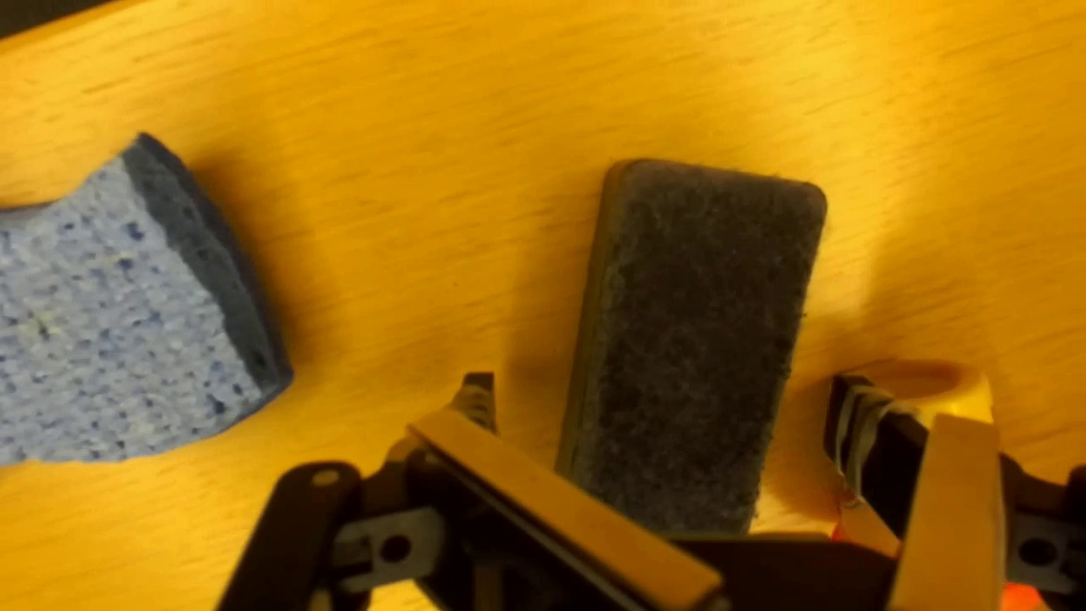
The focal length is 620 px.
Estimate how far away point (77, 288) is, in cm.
13.8
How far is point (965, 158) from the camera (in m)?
0.177
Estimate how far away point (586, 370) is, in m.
0.154
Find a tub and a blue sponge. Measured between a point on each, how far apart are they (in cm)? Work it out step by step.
Tub: pixel (968, 392), depth: about 16.0 cm
Blue sponge: pixel (110, 332), depth: about 14.3 cm
Difference across the image: about 20.8 cm
Depth difference = 16.0 - 14.3 = 1.7 cm
Straight-line distance = sqrt(difference across the image^2 + depth difference^2) = sqrt(20.8^2 + 1.7^2) = 20.9 cm
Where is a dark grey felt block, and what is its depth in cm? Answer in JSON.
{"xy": [704, 322], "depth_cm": 14.7}
